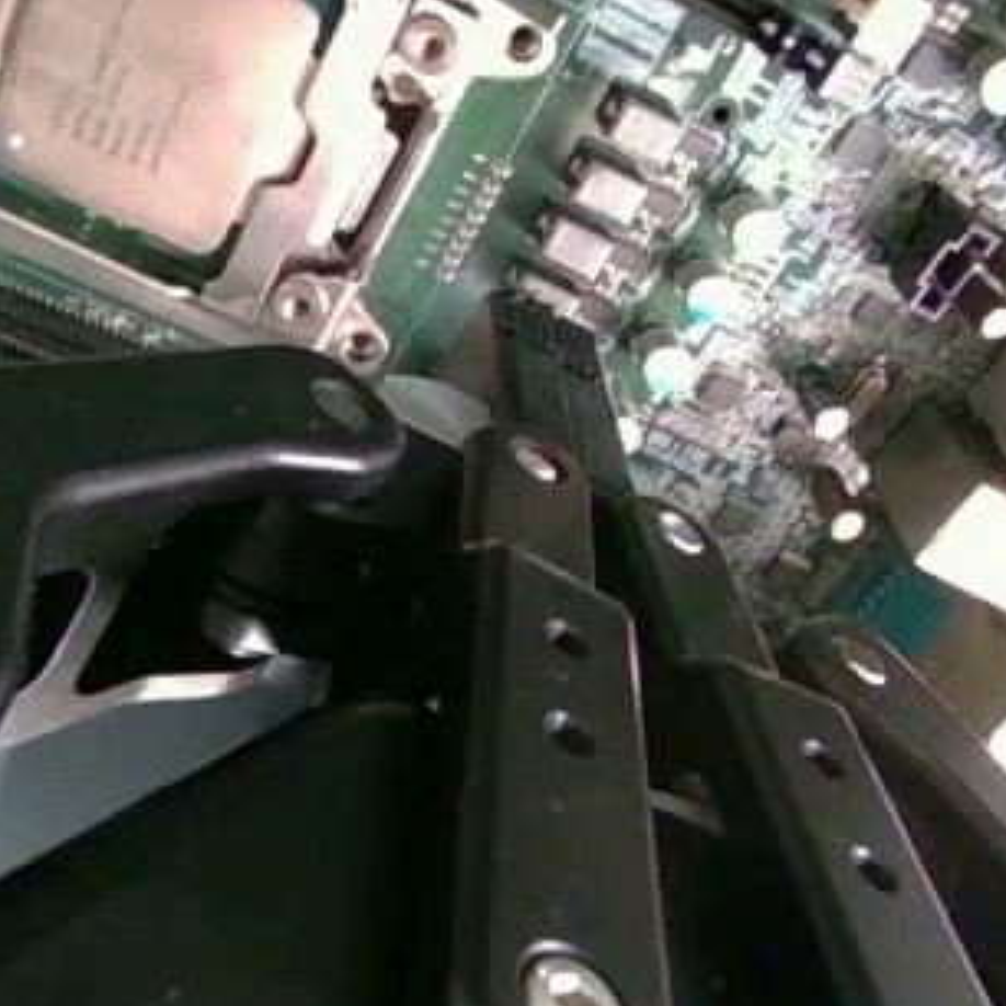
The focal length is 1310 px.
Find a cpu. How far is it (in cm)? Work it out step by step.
Location: (152, 77)
Opposite edges: (19, 19), (304, 147)
Apparent size = sqrt((304 - 19)**2 + (147 - 19)**2) = 312 px
Real size ~ 4.4 cm
Depth = focal length * real size / apparent size = 1310 * 4.4 / 312 = 18.5 cm
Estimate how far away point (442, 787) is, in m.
0.080
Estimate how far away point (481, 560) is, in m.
0.100
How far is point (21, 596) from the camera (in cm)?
7.9
